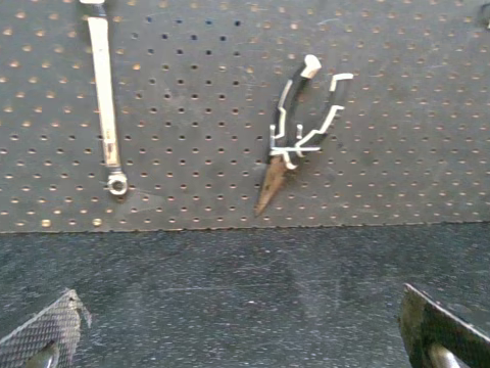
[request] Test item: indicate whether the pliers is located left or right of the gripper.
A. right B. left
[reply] A.
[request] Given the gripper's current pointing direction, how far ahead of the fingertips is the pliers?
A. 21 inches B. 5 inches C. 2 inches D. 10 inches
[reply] D.
